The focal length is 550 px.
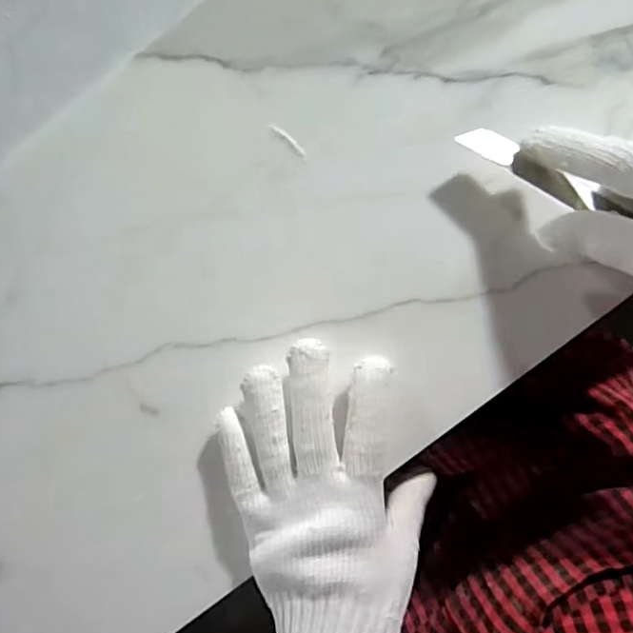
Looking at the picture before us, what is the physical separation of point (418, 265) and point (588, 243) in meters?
0.096

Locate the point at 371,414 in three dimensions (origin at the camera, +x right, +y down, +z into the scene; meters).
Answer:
(0.031, 0.053, 0.313)

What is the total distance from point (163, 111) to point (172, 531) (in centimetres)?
26.3

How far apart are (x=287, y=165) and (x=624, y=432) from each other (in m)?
0.291

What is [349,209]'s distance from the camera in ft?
1.102

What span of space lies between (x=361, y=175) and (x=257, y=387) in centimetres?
14.1

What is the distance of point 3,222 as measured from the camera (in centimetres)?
35.9

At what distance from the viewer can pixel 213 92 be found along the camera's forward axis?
13.16 inches

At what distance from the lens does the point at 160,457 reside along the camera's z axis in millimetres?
355

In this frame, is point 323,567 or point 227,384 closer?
point 323,567

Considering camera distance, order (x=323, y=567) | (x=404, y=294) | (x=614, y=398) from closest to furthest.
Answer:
(x=323, y=567) < (x=404, y=294) < (x=614, y=398)

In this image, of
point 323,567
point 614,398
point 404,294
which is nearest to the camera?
point 323,567

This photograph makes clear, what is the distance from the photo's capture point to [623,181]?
25.4 centimetres

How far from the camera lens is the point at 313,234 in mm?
341

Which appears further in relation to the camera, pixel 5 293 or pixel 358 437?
pixel 5 293

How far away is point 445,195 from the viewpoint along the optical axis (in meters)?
0.324

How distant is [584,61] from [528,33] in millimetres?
37

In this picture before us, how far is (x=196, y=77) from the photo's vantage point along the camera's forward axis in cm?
33.4

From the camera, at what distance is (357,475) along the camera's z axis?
0.311 m

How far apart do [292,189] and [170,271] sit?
9.3cm

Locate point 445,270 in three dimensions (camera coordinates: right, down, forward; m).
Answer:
(0.078, -0.029, 0.330)

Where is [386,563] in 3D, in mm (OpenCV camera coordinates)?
(39, 132, 312)

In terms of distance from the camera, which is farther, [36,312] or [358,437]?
[36,312]
